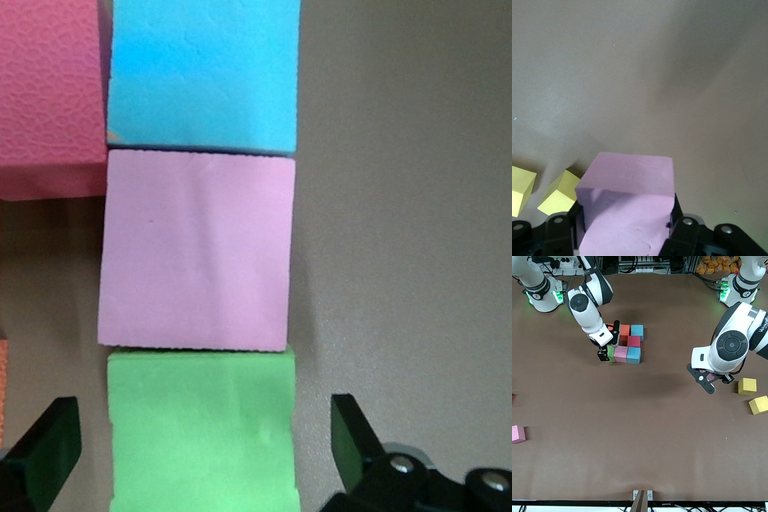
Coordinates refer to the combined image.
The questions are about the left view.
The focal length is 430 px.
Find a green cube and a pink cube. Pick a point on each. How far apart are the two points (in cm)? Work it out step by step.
Green cube: pixel (202, 429), depth ~ 13.1 cm
Pink cube: pixel (197, 250), depth ~ 13.3 cm
Offset across the image ~ 5.5 cm
Depth offset = 13.3 - 13.1 = 0.2 cm
Distance = sqrt(offset across the image**2 + depth offset**2) = sqrt(5.5**2 + 0.2**2) = 5.5 cm
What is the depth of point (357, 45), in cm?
20.0
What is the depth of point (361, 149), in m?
0.198
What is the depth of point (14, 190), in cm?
16.9
